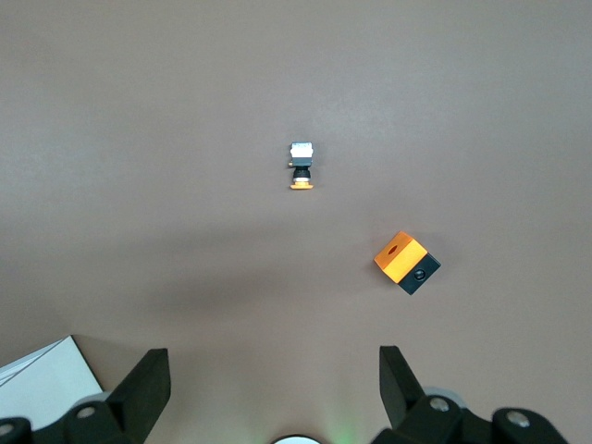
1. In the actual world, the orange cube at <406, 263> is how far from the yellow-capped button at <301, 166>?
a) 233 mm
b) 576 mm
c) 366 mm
a) 233 mm
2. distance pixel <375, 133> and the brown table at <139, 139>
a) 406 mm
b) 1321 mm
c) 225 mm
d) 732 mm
a) 406 mm
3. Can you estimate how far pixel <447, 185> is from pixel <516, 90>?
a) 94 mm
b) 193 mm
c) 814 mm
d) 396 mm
b) 193 mm
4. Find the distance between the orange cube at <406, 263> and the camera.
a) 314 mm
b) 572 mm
b) 572 mm
